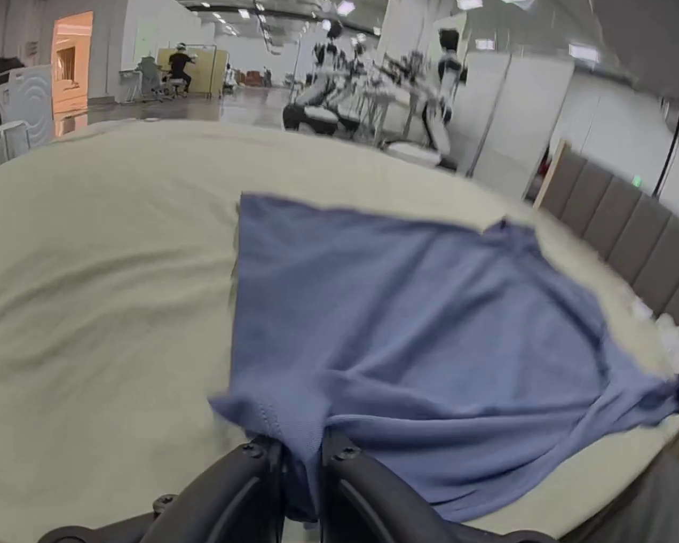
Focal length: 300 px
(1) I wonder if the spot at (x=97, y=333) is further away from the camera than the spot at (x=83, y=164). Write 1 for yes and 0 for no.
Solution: 0
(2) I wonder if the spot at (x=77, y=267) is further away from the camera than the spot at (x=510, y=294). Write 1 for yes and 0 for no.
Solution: 0
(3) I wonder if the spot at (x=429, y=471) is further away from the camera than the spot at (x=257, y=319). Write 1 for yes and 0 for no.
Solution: 0
